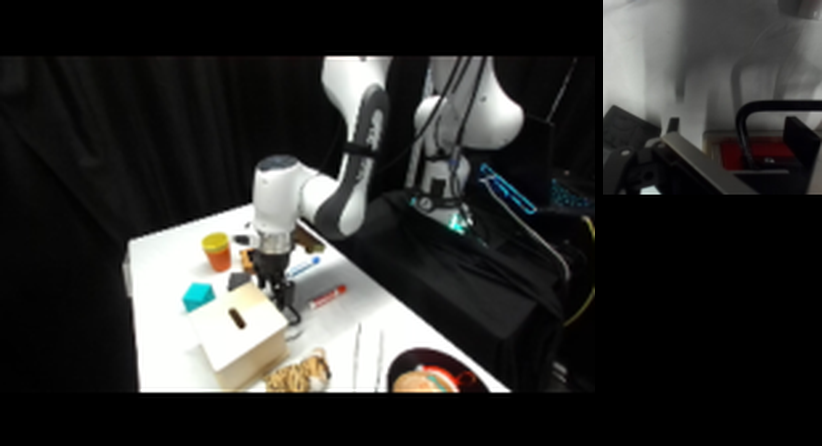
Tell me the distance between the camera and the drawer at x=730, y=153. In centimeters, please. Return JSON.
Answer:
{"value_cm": 19.5}
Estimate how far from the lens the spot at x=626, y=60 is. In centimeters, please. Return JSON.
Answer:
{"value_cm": 16.6}
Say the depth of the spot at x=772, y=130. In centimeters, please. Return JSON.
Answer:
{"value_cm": 21.4}
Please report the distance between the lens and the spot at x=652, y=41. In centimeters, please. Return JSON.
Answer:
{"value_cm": 16.0}
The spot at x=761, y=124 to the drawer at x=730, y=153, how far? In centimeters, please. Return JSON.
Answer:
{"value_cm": 4.5}
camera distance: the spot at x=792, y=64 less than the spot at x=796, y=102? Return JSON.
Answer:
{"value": false}
